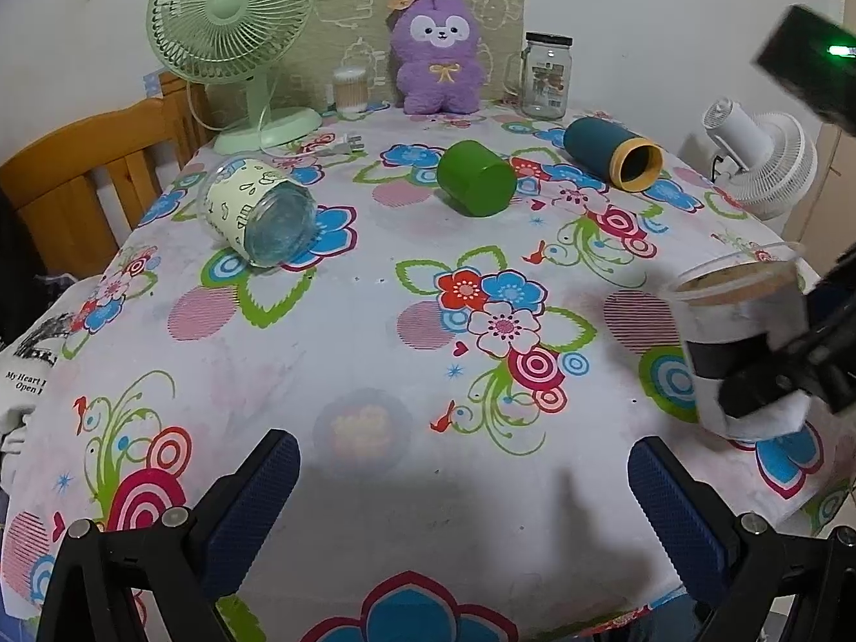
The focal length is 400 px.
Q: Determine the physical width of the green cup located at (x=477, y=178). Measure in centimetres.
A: 6.9 centimetres, roughly.
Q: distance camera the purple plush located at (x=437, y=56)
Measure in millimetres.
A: Looks like 493 millimetres.
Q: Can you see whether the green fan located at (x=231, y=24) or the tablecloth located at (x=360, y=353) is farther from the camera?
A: Farther: the green fan
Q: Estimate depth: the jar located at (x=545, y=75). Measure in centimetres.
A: Its depth is about 50.7 centimetres.
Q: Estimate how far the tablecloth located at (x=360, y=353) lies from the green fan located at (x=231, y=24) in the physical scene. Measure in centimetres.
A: ~42.2 centimetres
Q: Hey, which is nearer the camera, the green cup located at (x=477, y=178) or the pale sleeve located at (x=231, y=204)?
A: The pale sleeve is nearer.
